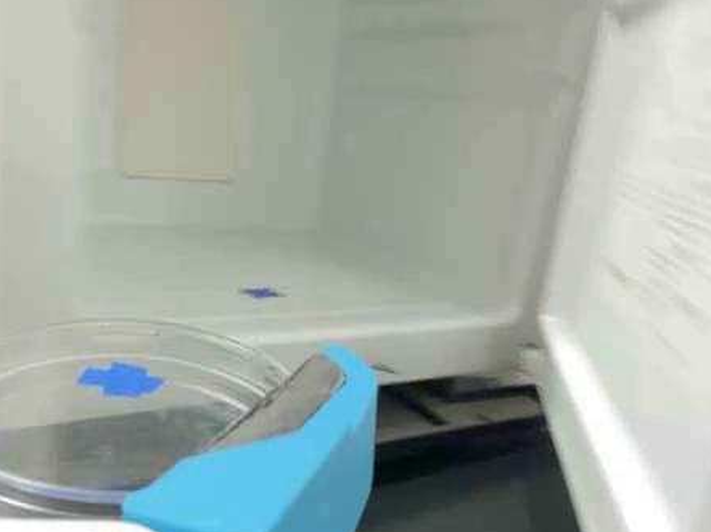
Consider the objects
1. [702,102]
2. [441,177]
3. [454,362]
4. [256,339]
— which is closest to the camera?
[702,102]

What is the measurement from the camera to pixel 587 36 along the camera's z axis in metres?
0.411

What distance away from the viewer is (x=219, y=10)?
58.6 cm

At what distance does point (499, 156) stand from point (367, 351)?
17.2cm

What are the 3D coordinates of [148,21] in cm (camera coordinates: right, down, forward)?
(-16.5, -19.5, 56.7)

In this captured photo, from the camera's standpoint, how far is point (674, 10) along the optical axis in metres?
0.292

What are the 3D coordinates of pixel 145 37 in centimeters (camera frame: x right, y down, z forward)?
(-16.8, -18.3, 57.0)

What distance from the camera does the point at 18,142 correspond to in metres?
0.254

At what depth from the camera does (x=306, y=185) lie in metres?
0.654

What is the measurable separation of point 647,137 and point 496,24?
0.209 meters

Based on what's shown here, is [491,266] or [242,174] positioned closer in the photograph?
[491,266]

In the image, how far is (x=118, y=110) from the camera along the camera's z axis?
57.7cm

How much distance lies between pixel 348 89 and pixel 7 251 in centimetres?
41.2

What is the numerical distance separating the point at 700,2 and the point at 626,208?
0.084 meters

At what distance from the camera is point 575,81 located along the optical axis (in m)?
0.416

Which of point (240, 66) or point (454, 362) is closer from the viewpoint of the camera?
point (454, 362)

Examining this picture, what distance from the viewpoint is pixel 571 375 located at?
0.333 metres

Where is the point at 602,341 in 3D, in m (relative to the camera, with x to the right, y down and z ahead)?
(0.109, 0.034, 0.314)

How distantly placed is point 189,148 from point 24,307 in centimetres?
35.7

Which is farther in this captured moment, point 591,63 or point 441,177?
point 441,177

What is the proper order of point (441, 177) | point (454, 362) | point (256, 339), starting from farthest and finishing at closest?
point (441, 177) > point (454, 362) > point (256, 339)

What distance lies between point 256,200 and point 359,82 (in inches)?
5.44

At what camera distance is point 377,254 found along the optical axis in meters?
0.582
